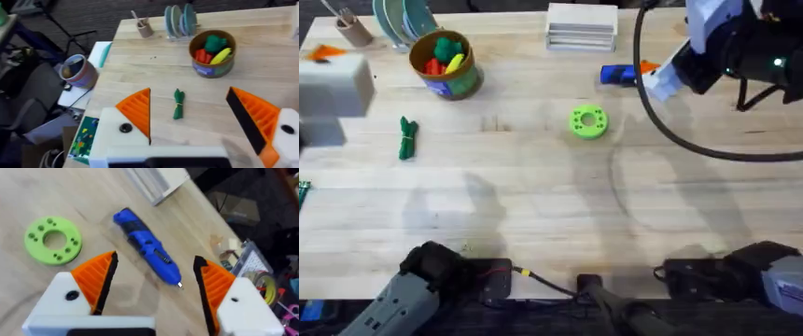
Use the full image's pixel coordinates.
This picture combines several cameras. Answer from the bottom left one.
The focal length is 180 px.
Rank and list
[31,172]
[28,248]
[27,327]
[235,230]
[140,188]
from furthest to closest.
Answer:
[235,230] > [140,188] > [31,172] > [28,248] > [27,327]

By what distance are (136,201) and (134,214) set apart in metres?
0.060

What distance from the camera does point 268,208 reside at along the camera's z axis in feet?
7.449

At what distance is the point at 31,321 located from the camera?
12.4cm

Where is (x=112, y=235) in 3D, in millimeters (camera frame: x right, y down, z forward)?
(-80, -34, 383)

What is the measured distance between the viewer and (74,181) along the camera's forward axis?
1.203ft

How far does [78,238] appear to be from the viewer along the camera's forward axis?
1.091ft

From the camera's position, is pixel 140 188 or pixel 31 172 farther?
pixel 140 188

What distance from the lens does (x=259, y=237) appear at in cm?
207.2

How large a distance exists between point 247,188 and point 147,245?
2260 mm

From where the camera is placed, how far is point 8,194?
0.312 metres

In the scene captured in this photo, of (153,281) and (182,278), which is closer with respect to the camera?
(153,281)

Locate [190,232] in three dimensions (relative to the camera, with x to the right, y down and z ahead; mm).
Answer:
(112, -53, 483)

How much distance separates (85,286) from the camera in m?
0.164

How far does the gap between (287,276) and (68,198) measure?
6.594 feet

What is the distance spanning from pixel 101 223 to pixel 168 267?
6.67 inches

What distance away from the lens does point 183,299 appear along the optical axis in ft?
1.433
